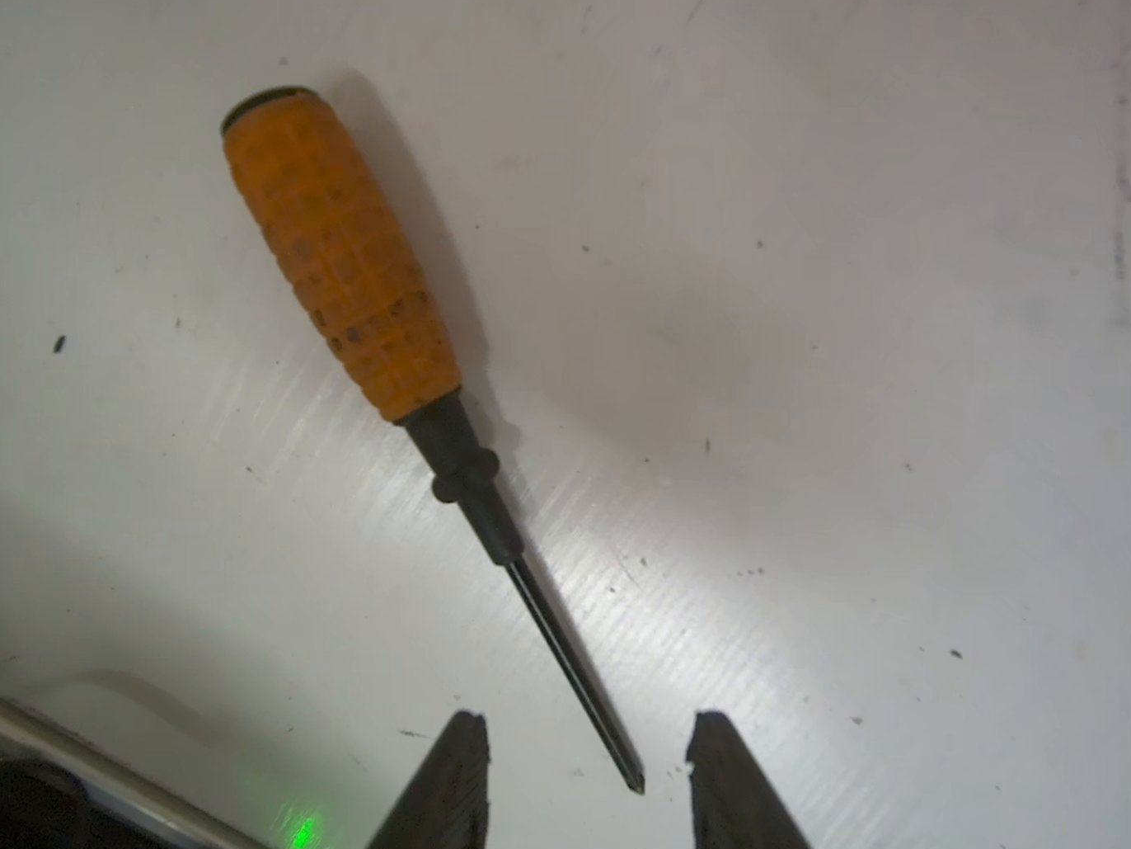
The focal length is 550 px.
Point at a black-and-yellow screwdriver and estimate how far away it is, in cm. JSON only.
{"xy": [305, 179], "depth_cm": 11.0}
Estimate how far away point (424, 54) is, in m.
0.13
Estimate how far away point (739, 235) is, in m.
0.13
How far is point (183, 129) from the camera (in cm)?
13.1
